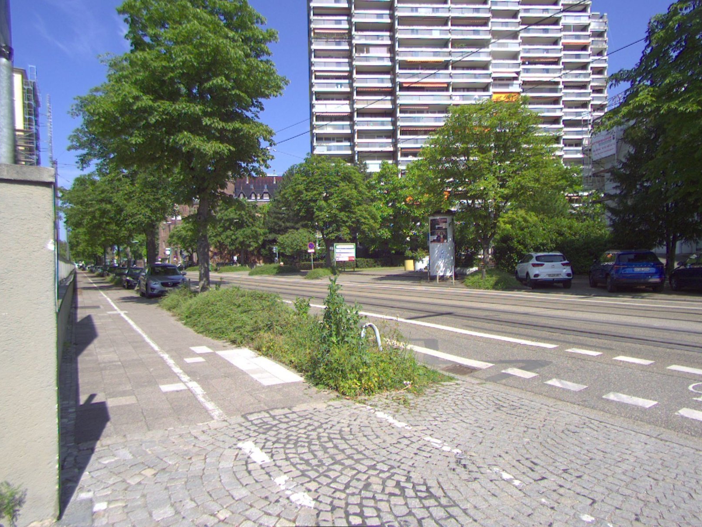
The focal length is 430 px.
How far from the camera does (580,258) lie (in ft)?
81.3

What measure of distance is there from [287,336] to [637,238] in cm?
2192

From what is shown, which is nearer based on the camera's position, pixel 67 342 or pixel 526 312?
pixel 67 342

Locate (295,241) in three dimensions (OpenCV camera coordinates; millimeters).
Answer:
(-7080, -2671, 54990)

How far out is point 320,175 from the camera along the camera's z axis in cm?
3816

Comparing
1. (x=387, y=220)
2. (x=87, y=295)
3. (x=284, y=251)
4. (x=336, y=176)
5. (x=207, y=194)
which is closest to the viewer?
(x=207, y=194)

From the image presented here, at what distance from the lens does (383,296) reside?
52.9ft

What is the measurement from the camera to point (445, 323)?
31.8 ft

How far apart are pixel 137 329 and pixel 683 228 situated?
76.4 ft

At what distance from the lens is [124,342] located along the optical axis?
25.3ft

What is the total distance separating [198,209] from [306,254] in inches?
1732

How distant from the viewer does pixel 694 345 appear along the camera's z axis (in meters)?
7.05

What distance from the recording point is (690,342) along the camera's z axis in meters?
7.29

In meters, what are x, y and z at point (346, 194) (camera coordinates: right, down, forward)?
(-0.41, -5.67, 37.03)

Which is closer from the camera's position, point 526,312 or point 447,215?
point 526,312

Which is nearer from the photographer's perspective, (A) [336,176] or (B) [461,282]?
(B) [461,282]

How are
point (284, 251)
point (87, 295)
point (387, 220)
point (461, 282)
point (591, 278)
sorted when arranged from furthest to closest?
point (284, 251) → point (387, 220) → point (461, 282) → point (591, 278) → point (87, 295)

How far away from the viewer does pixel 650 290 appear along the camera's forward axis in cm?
1652

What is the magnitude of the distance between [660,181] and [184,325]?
62.7 ft

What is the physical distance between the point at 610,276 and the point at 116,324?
1726 cm

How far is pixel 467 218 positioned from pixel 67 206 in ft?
82.0

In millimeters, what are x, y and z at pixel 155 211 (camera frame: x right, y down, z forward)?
(-9843, -2540, 21360)

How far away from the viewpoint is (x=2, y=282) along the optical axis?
225cm
